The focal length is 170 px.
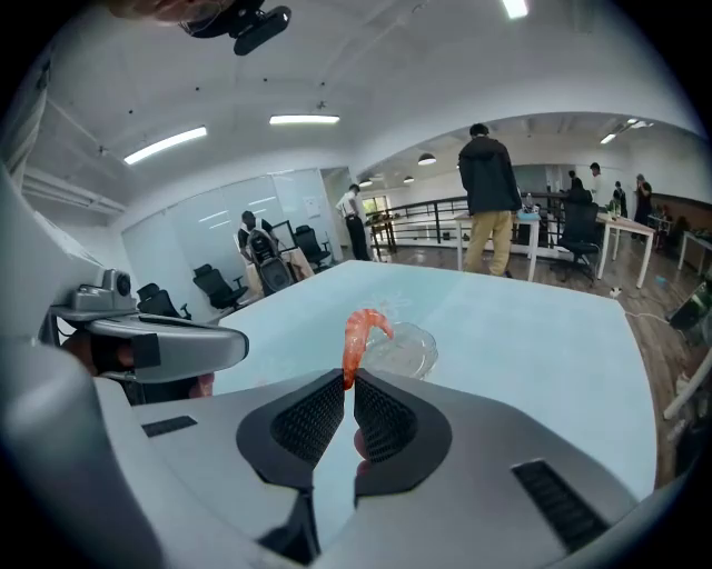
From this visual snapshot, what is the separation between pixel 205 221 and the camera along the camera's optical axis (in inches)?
92.56

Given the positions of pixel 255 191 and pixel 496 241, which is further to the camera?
pixel 255 191

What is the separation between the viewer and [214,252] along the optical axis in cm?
254.2

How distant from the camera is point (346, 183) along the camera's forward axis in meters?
3.822

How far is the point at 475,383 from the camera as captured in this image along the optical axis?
0.652 ft

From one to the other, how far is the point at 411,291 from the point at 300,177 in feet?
12.230

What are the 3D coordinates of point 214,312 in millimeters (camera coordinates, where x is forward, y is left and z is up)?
(2636, 2652, -523)

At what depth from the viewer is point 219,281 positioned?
7.719 feet

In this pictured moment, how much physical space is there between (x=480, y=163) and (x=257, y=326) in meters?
1.893

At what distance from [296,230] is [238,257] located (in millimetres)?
1229

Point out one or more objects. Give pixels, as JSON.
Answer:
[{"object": "shrimp", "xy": [359, 340]}]

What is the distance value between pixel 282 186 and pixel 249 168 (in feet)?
2.406

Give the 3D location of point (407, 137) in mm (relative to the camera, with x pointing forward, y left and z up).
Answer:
(2414, -981, 2713)

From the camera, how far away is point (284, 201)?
3.057m

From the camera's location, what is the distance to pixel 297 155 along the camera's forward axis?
2.949 meters

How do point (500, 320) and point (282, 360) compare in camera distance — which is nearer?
point (500, 320)

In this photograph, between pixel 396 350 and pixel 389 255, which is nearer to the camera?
pixel 396 350

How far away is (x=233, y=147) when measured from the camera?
88.27 inches
